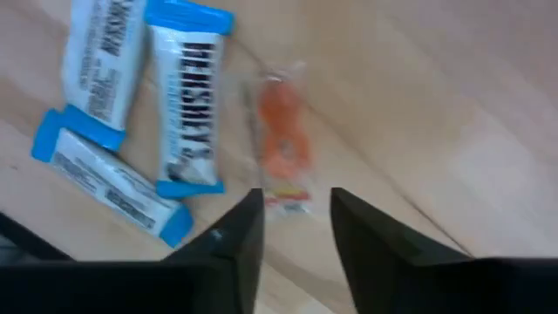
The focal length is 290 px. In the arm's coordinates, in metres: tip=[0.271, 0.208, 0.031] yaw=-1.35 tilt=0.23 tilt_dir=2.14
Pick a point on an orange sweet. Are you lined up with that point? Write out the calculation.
Orange sweet: at (283, 139)
Spot straight below the gripper: (314, 165)
Gap right in the image: about -0.014 m
Gap up in the image: about 0.013 m
Image right, in the arm's axes = (cos(yaw), sin(yaw)) = (cos(-1.35), sin(-1.35)) = (0.219, -0.976)
Image up, in the arm's axes = (-sin(yaw), cos(yaw)) = (0.976, 0.219)
Move = gap right * image right + gap up * image up = -0.014 * (0.219, -0.976) + 0.013 * (0.976, 0.219) = (0.010, 0.017) m
New position = tip + move = (0.271, 0.208) + (0.010, 0.017) = (0.281, 0.225) m
Distance to move = sqrt(0.010^2 + 0.017^2) = 0.01972 m
Lined up (within 0.02 m)? 0.01972 < 0.02, so yes
